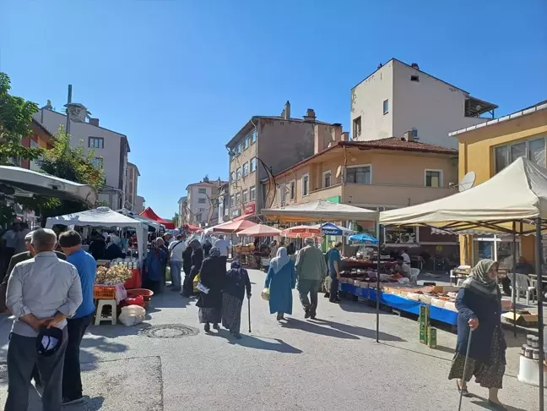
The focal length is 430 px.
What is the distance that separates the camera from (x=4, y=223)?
10.1 metres

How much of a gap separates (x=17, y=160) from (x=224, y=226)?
885 cm

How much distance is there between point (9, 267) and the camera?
21.1 ft

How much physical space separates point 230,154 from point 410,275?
37.6 metres

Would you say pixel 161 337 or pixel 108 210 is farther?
pixel 108 210

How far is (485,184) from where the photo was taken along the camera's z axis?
6730 millimetres

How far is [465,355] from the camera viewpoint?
16.2ft

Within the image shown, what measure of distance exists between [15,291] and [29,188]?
14.1 ft

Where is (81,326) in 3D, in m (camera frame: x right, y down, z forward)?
(-2.03, 1.28, 4.55)

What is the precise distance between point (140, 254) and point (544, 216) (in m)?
9.87

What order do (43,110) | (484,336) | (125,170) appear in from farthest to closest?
(125,170)
(43,110)
(484,336)

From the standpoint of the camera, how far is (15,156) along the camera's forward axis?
9.52 meters

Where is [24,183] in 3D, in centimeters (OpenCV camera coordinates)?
(-387, -33, 669)

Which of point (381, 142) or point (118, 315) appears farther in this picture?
point (381, 142)

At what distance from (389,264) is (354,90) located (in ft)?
81.9

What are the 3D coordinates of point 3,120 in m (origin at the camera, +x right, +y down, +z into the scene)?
(-5.55, -1.75, 8.84)

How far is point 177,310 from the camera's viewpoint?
10094mm

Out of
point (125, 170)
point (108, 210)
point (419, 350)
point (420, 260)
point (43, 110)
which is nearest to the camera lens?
point (419, 350)

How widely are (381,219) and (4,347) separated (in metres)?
6.59

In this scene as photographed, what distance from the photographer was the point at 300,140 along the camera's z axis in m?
39.5

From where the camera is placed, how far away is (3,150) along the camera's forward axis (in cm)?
873

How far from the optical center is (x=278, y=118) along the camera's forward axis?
38812mm

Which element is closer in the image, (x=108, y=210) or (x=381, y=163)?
(x=108, y=210)
